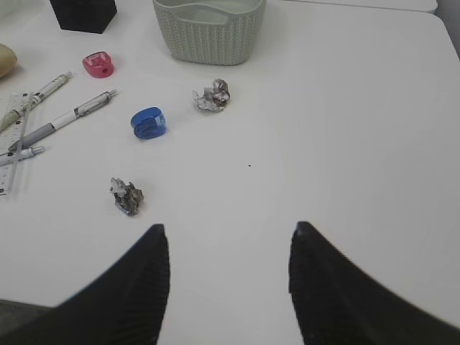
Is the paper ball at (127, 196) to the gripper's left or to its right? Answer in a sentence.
From the hand's current position, the paper ball at (127, 196) is to the left.

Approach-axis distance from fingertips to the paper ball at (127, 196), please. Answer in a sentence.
Along the gripper's pointing direction, the paper ball at (127, 196) lies ahead of the fingertips by 223 mm.

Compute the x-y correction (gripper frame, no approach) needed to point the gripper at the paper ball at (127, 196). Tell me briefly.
Go 101 mm left and 115 mm down.

